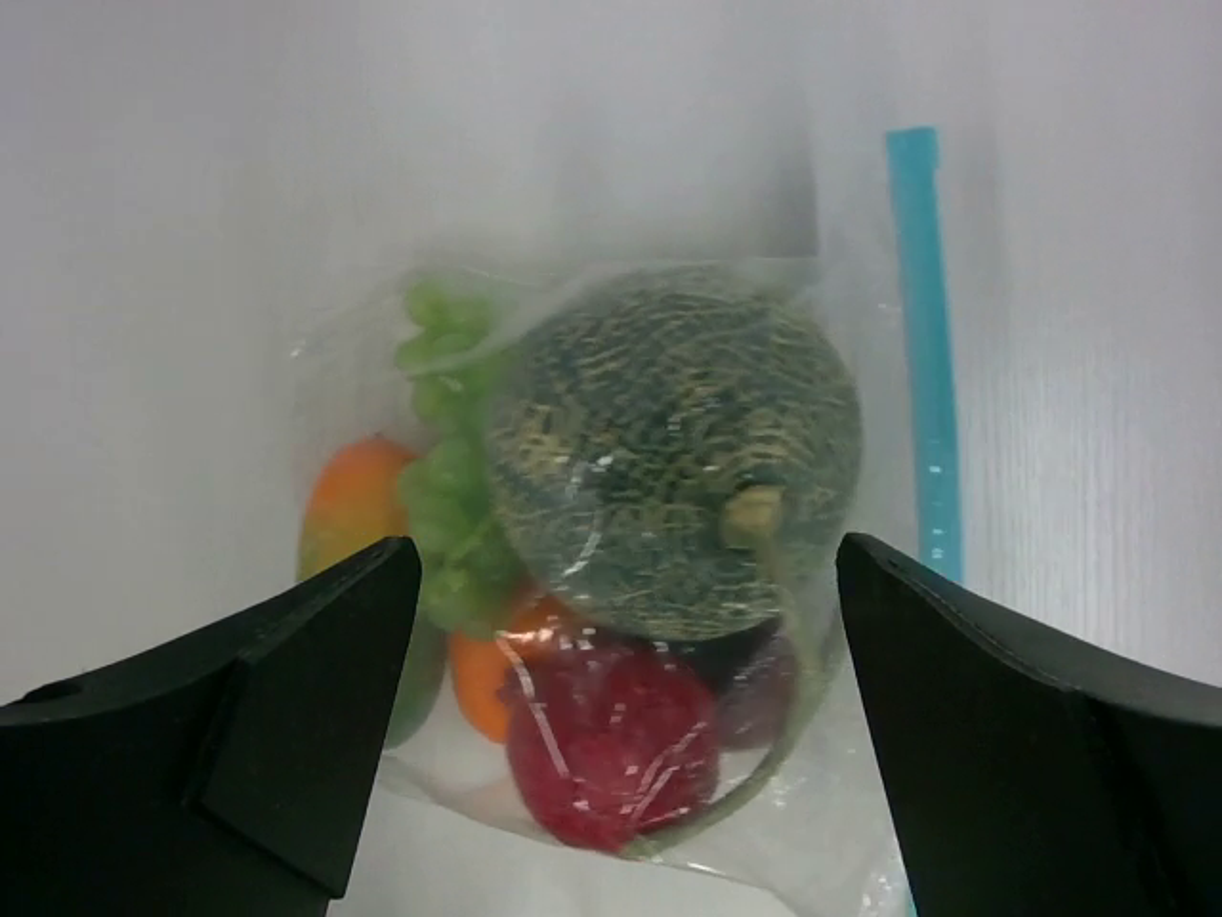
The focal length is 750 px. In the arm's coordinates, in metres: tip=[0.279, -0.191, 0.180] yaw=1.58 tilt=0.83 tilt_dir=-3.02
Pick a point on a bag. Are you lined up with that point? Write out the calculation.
Bag: pixel (625, 457)
Going straight down, the gripper lands at: (653, 519)
Gap right in the picture ≈ -0.007 m
Gap up in the picture ≈ 0.017 m
Picture right, in the arm's axes = (cos(yaw), sin(yaw)) = (cos(1.58), sin(1.58)) = (-0.009, 1.000)
Picture up, in the arm's axes = (-sin(yaw), cos(yaw)) = (-1.000, -0.009)
Move = gap right × picture right + gap up × picture up = -0.007 × (-0.009, 1.000) + 0.017 × (-1.000, -0.009) = (-0.017, -0.007) m
Target = tip + move = (0.279, -0.191) + (-0.017, -0.007) = (0.262, -0.198) m
Distance to move = √((-0.017)² + (-0.007)²) = 0.018 m
Lined up (within 0.02 m)? 0.018 < 0.02, so yes
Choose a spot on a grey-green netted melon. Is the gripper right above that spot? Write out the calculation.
Grey-green netted melon: pixel (676, 415)
Going straight down, the gripper lands at: (653, 519)
Gap right in the picture ≈ 0.007 m
Gap up in the picture ≈ 0.028 m
Picture right, in the arm's axes = (cos(yaw), sin(yaw)) = (cos(1.58), sin(1.58)) = (-0.009, 1.000)
Picture up, in the arm's axes = (-sin(yaw), cos(yaw)) = (-1.000, -0.009)
Move = gap right × picture right + gap up × picture up = 0.007 × (-0.009, 1.000) + 0.028 × (-1.000, -0.009) = (-0.028, 0.007) m
Target = tip + move = (0.279, -0.191) + (-0.028, 0.007) = (0.251, -0.184) m
Distance to move = √((-0.028)² + 0.007²) = 0.029 m
Lined up (within 0.02 m)? 0.029 ≥ 0.02, so no
